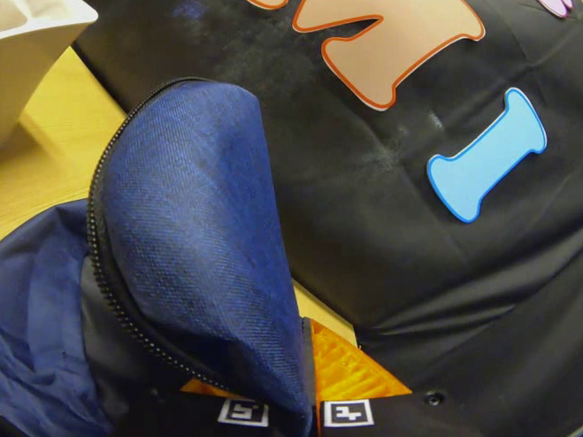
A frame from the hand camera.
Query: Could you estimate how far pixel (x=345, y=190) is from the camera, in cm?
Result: About 43.0 centimeters from the camera.
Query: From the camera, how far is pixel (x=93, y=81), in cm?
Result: Close to 37.8 centimeters.
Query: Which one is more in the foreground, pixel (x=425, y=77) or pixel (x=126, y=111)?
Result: Pixel (x=425, y=77) sits closer.
